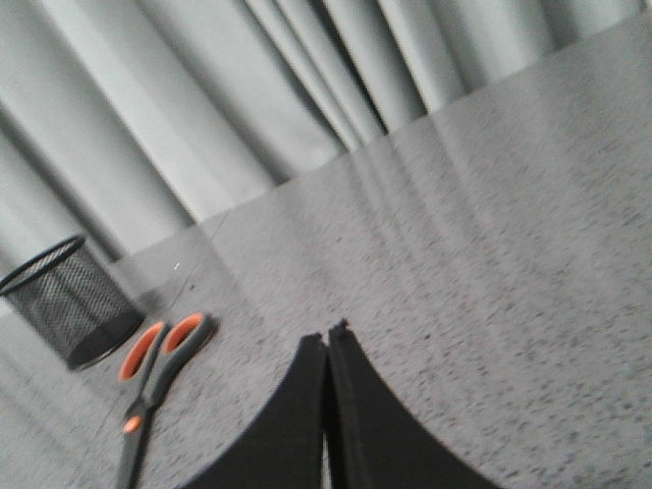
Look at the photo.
Pick the farther one: the point at (x=117, y=473) or the point at (x=155, y=155). -> the point at (x=155, y=155)
Seen from the camera, which is farther off, the point at (x=277, y=282) or the point at (x=105, y=16)? -> the point at (x=105, y=16)
in the picture how much farther away the point at (x=448, y=22) is than the point at (x=593, y=411) -> 45.1 cm
What's the distance from my viewpoint to the point at (x=73, y=292)? -> 44.4 cm
